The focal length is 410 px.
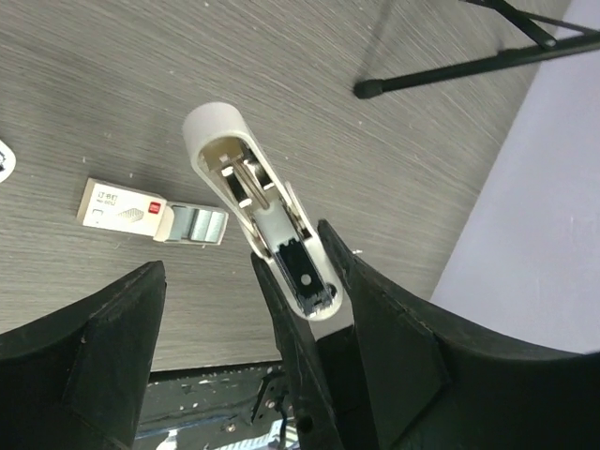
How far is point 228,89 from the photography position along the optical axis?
0.313m

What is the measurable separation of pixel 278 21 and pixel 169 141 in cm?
13.2

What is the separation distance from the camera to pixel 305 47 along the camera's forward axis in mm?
350

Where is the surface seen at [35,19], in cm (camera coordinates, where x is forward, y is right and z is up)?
(21.3, -14.8, 11.6)

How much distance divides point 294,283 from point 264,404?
36.3 centimetres

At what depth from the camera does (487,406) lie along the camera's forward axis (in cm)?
6.4

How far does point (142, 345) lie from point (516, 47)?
673 mm

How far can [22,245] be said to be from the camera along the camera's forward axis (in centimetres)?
24.8

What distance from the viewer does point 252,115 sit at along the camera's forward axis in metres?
0.338

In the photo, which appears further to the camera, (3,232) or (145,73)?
(145,73)

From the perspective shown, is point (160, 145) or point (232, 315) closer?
point (160, 145)

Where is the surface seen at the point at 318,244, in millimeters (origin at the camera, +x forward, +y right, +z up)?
(184, 8, -9)

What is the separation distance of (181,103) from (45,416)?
0.259m

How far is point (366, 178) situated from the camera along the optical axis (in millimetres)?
477

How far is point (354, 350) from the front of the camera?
228 mm

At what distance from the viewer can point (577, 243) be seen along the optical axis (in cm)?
64.8

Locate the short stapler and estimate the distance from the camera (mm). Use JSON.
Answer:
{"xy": [260, 197], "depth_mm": 165}

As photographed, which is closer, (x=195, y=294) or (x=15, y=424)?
(x=15, y=424)
